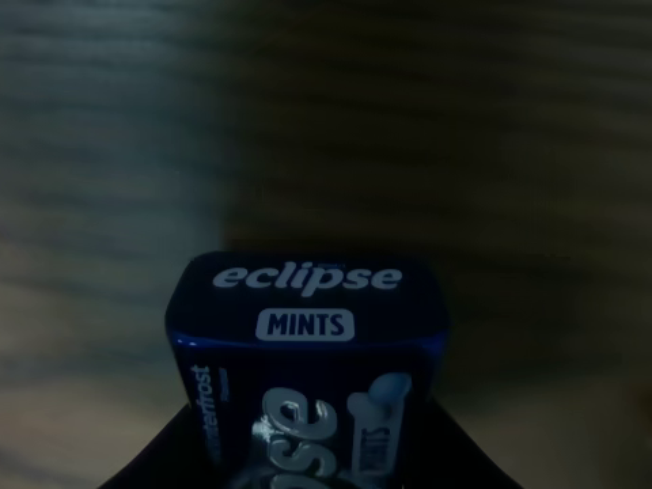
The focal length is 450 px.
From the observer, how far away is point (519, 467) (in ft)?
0.369

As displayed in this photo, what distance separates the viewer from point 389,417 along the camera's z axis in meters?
0.061

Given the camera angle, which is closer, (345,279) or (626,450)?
(345,279)

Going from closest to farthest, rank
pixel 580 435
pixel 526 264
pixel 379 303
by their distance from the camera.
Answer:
pixel 379 303, pixel 526 264, pixel 580 435

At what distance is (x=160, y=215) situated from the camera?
0.078 meters

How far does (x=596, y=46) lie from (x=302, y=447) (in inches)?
2.83

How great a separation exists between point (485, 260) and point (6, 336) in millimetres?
99

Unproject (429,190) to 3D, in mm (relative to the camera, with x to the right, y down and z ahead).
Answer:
(18, -9, 76)

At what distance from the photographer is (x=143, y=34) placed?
0.064 metres

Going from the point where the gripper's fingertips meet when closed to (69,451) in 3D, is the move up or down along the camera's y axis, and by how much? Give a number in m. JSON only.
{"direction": "down", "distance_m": 0.021}

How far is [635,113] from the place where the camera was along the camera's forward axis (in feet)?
0.229

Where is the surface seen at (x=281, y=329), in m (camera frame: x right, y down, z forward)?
(-0.006, 0.011, 0.058)

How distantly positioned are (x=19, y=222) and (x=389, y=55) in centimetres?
7.0

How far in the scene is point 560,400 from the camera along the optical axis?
101 millimetres

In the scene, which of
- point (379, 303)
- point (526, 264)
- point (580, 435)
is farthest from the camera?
point (580, 435)

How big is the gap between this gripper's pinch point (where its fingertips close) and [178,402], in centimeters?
3.4

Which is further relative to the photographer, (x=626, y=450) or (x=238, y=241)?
(x=626, y=450)

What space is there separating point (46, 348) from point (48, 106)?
5.3 cm

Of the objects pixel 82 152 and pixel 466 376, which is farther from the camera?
pixel 466 376

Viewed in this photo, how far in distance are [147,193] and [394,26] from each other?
1.89 inches

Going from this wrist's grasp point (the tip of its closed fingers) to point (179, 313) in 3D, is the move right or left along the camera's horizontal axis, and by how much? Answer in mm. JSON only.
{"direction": "left", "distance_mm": 19}

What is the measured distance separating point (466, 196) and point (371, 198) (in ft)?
0.054

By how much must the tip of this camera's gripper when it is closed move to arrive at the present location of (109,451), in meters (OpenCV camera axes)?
(-0.054, 0.021, 0.012)

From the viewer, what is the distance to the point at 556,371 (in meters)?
0.096

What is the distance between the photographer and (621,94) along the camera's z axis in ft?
0.224

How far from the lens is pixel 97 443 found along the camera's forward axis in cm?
10.9

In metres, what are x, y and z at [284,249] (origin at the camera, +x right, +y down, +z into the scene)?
(-0.008, 0.001, 0.082)
